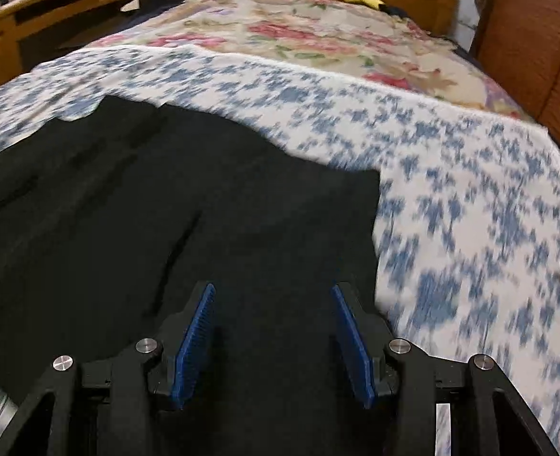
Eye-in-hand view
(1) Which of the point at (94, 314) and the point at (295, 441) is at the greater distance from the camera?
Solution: The point at (94, 314)
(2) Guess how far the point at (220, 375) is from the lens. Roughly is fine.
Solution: 11 cm
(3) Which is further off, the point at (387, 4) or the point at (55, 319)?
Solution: The point at (387, 4)
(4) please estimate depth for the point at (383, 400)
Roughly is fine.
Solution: 7 cm
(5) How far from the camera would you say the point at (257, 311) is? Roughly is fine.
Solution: 13 cm
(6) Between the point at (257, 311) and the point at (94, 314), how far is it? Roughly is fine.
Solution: 8 cm
